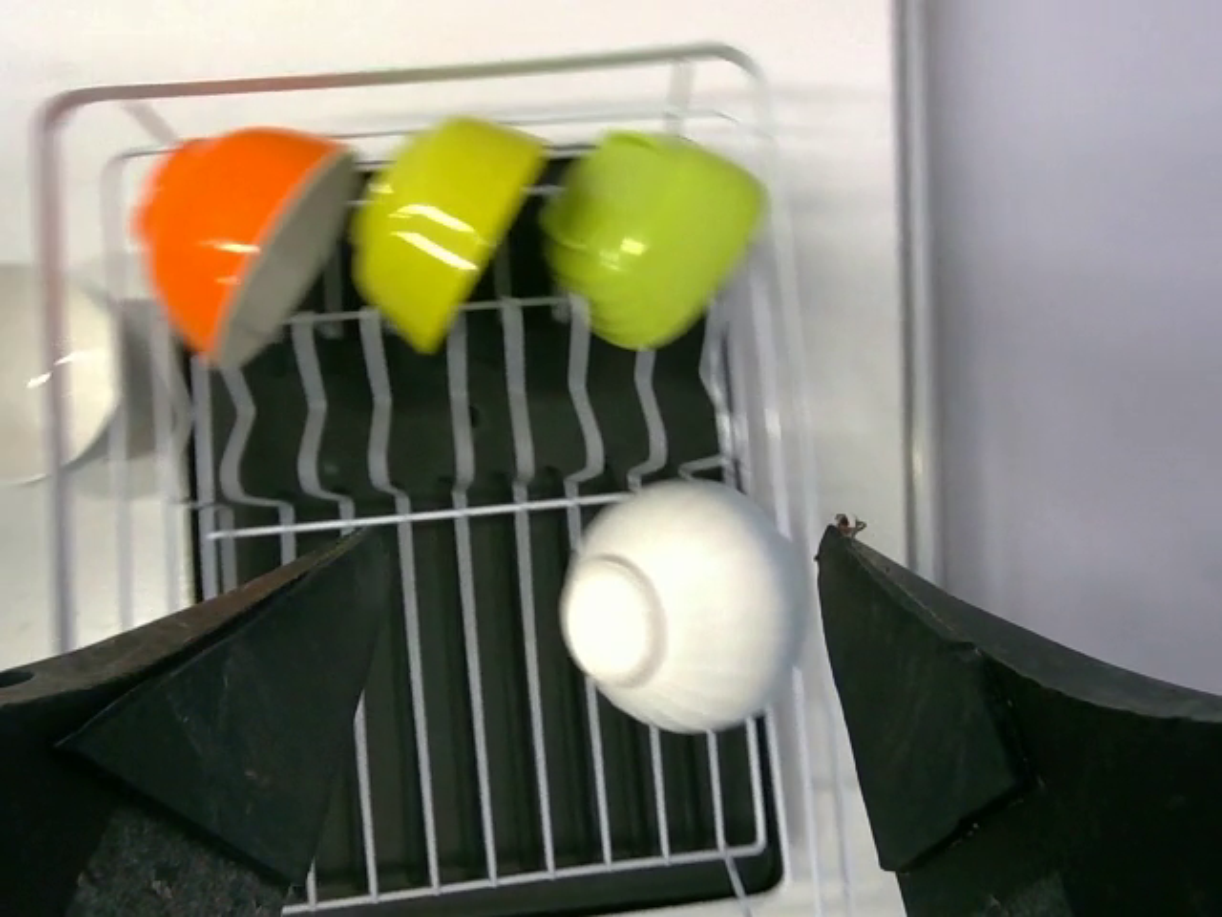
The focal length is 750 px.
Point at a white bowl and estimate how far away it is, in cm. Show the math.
Location: (684, 600)
Opposite edges: (637, 718), (738, 491)
Span in the image = sqrt((738 - 637)^2 + (718 - 491)^2) = 248 px
Real span: about 10.9 cm
Distance from the camera = focal length * real span / span in the image = 750 * 10.9 / 248 = 33.0 cm
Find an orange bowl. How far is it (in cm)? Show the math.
Location: (243, 209)
Opposite edges: (172, 319), (297, 132)
Span in the image = sqrt((297 - 172)^2 + (319 - 132)^2) = 225 px
Real span: about 9.4 cm
Distance from the camera = focal length * real span / span in the image = 750 * 9.4 / 225 = 31.3 cm
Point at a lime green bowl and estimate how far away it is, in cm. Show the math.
Location: (652, 220)
Opposite edges: (590, 311), (700, 146)
Span in the image = sqrt((700 - 590)^2 + (311 - 146)^2) = 198 px
Real span: about 8.5 cm
Distance from the camera = focal length * real span / span in the image = 750 * 8.5 / 198 = 32.2 cm
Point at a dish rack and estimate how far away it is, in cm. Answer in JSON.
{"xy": [499, 791], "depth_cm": 38.4}
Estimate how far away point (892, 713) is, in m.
0.106
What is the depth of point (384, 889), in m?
0.378
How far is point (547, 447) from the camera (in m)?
0.402
